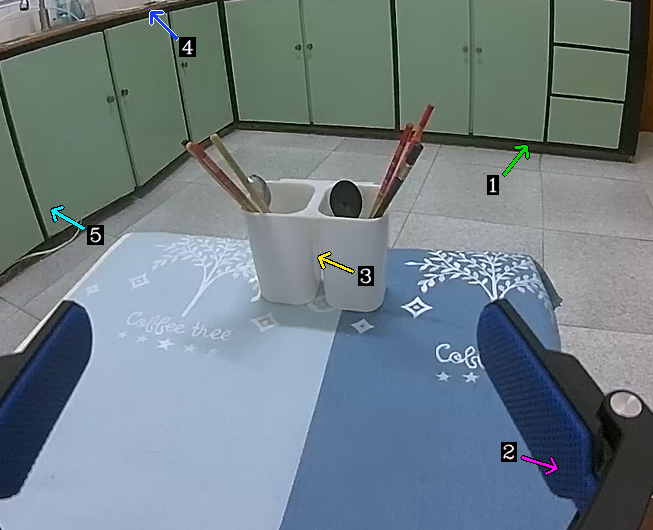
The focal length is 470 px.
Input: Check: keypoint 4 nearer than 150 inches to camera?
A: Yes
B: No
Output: A: Yes
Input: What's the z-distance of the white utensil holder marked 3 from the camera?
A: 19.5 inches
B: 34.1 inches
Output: A: 19.5 inches
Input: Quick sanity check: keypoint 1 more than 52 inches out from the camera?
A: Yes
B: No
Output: A: Yes
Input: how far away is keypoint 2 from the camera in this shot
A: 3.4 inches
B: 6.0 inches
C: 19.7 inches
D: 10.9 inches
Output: A: 3.4 inches
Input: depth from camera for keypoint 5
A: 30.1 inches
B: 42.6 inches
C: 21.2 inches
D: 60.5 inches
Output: D: 60.5 inches
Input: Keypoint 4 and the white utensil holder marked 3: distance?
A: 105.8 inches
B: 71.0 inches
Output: B: 71.0 inches
